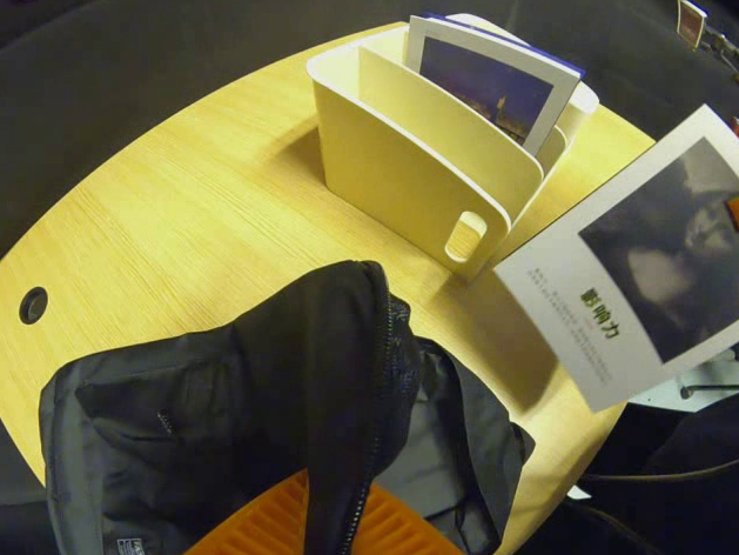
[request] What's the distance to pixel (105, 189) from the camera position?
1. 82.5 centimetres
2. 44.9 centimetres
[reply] 2.
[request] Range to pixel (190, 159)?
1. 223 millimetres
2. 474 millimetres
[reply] 2.
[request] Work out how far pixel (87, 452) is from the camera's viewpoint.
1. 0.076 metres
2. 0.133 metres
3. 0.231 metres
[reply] 3.
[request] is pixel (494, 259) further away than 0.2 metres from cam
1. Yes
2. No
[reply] 1.
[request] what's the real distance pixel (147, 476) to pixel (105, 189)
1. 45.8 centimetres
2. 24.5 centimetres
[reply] 1.
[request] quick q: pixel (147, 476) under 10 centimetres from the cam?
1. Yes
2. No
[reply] 2.
